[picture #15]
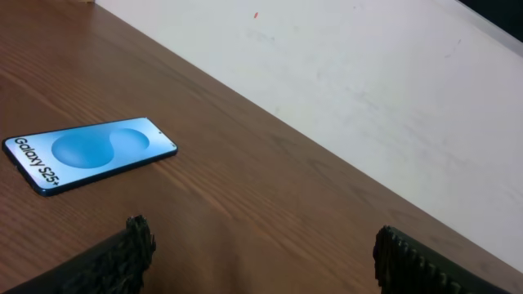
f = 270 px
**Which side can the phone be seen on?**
left

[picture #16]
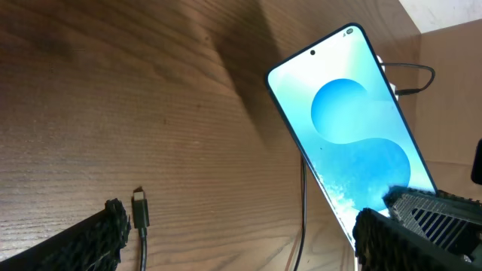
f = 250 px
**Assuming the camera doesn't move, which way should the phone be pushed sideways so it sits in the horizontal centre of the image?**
left

